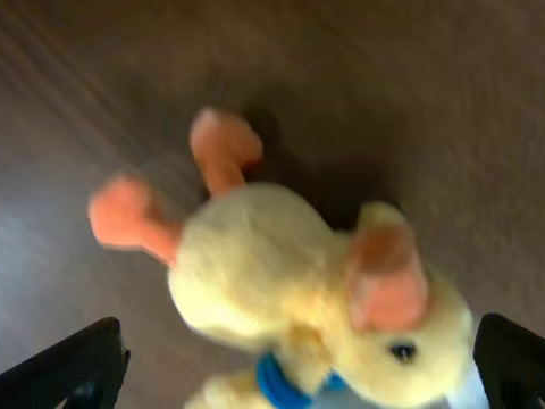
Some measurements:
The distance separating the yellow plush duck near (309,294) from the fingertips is 0.027 metres.
